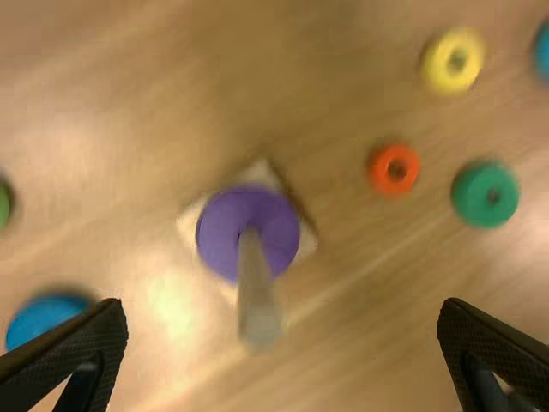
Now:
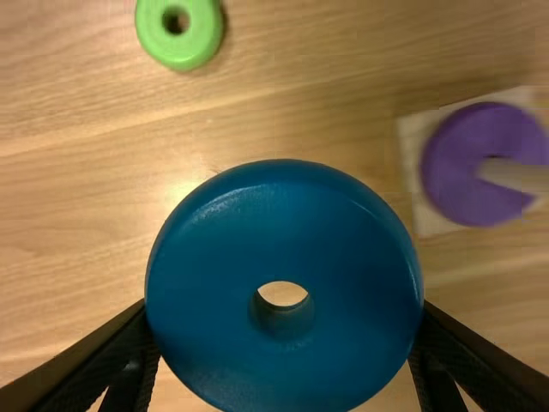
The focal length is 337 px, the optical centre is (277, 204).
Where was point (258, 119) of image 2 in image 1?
[68, 254]
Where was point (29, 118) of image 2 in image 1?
out of view
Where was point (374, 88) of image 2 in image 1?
[153, 199]
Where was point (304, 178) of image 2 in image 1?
moved
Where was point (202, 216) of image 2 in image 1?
moved
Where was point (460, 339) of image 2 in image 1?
on the gripper
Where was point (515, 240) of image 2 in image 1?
[324, 273]
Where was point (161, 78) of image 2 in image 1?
out of view
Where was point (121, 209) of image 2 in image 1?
out of view
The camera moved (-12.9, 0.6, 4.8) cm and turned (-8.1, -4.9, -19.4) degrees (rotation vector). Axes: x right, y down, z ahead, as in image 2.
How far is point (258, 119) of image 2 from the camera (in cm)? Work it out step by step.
In image 1: (68, 254)
Lens distortion: small
Corrected for the turn = (68, 254) rotated by (8.1, 4.9, 19.4) degrees = (108, 142)
Shift in x = 108 - 258 = -150 px
Pixels from centre = 108 - 277 = -169 px
Depth = (focal length * move right - pixels from centre * move ahead) / shift = (337 * (-12.9) - (-169) * 4.8) / (-150) = (-4347.3 - (-811.2)) / (-150) = -3536.1 / (-150) = 23.6 cm
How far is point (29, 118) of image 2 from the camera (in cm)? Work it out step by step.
In image 1: out of view, so can't triangulate
Depth by eye ≈ 23.3 cm
